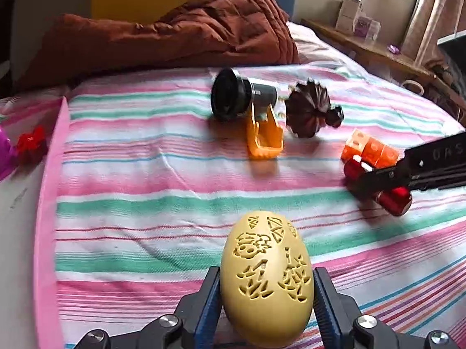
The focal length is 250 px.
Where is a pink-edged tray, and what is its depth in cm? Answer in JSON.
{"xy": [50, 181], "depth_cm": 12.7}
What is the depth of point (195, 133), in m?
0.23
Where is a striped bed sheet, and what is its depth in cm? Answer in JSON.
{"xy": [140, 173], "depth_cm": 18.0}
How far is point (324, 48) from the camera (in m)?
0.53
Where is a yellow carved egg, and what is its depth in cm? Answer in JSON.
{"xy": [265, 283], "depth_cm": 9.5}
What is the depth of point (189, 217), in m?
0.16
